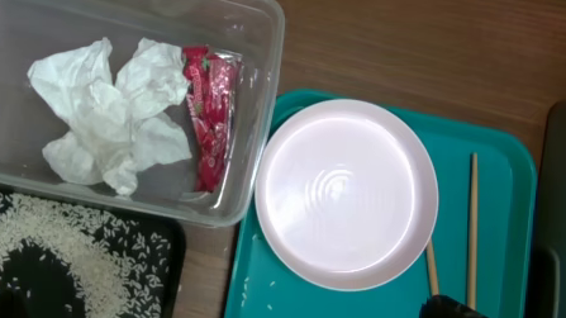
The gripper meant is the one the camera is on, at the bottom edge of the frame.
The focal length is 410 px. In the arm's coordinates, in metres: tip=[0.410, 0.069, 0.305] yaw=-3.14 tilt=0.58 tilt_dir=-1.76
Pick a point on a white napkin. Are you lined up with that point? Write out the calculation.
White napkin: pixel (120, 139)
Spot straight below the gripper: (182, 237)
Offset right in the image ≈ -0.057 m
Offset up in the image ≈ 0.086 m
Image right, in the arm's axes = (cos(yaw), sin(yaw)) = (cos(-3.14), sin(-3.14)) = (-1.000, -0.002)
Image up, in the arm's axes = (-sin(yaw), cos(yaw)) = (0.002, -1.000)
Move = offset right × image right + offset up × image up = -0.057 × (-1.000, -0.002) + 0.086 × (0.002, -1.000) = (0.057, -0.086) m
Goal = tip + move = (0.410, 0.069) + (0.057, -0.086) = (0.467, -0.017) m
Length of the move = √(0.057² + (-0.086)²) = 0.103 m
Lined up (within 0.02 m)? 0.103 ≥ 0.02, so no
